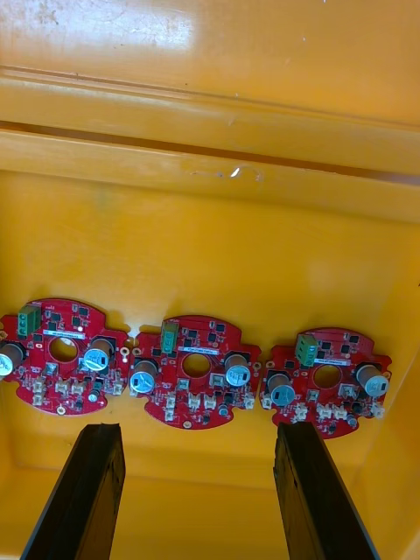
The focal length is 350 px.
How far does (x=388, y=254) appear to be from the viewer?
0.211m

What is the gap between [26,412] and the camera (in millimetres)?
274

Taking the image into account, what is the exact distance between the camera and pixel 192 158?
0.128 m

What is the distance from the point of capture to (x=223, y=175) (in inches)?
5.15

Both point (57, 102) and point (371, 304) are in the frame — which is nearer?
point (57, 102)

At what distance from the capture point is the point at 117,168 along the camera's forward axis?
0.131 m

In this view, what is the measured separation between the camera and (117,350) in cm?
23.8

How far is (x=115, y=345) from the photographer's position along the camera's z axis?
9.36 inches

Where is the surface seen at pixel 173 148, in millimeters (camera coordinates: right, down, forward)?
(-10, -46, 128)

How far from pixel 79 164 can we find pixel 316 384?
21.2 centimetres

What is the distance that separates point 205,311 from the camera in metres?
0.230

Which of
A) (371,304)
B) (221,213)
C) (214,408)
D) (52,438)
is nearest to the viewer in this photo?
(221,213)

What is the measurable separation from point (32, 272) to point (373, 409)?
0.254m

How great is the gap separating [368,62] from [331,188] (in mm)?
88

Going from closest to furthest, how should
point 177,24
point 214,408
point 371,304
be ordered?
1. point 177,24
2. point 371,304
3. point 214,408

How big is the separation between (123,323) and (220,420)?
101 mm

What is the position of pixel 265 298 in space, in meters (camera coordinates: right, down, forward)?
(0.042, 0.018, 0.225)

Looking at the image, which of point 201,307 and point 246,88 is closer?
point 246,88

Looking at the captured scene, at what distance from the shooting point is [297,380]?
242mm

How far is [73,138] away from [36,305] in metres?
0.140

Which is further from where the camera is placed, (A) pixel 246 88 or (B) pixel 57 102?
(A) pixel 246 88

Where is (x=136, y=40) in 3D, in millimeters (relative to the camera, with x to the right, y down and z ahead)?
(-32, -114, 168)

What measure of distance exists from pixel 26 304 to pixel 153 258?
93mm
